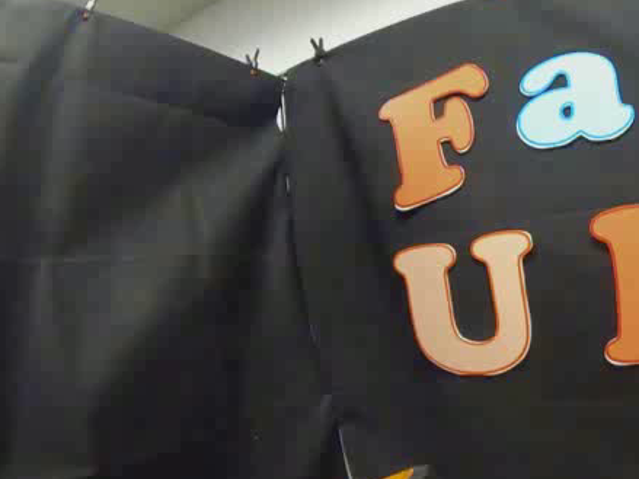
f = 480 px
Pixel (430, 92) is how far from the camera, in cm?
108.6 cm
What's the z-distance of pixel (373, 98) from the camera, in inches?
48.5 in
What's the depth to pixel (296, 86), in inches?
58.6 in
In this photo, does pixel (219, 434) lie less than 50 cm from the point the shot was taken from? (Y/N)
N
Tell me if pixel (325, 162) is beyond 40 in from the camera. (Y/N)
Y
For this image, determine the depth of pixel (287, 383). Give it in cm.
112.8 cm
